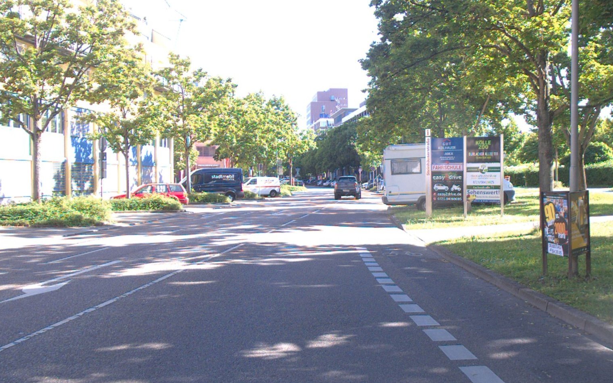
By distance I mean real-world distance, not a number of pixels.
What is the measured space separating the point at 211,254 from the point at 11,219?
14027 millimetres

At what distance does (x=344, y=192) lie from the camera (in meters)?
51.2

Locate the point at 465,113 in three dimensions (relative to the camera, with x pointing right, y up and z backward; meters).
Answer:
(6.17, 2.88, -24.88)

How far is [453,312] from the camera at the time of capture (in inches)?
306

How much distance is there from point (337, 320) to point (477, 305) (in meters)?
2.02

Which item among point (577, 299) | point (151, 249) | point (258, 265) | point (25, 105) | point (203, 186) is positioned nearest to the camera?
point (577, 299)

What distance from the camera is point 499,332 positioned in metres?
6.64

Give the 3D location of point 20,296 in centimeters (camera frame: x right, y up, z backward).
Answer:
(-398, -140, -929)

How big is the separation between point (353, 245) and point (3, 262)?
7.83 meters

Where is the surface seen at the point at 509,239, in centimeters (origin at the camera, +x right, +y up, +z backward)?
(470, -107, -1480)

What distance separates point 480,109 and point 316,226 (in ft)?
32.1

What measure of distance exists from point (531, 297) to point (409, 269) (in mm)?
3292

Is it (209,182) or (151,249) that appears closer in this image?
(151,249)

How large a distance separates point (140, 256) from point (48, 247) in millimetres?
4855

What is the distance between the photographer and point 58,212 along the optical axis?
25.1 meters

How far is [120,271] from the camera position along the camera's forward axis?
1170cm

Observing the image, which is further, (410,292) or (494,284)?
(494,284)

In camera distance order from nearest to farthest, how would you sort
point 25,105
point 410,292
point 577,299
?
point 577,299
point 410,292
point 25,105

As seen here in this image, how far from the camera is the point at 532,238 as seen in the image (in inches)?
586

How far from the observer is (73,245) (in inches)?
705

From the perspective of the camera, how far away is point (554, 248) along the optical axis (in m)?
9.41

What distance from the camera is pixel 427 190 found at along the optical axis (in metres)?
23.9

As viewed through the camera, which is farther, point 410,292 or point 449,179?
point 449,179
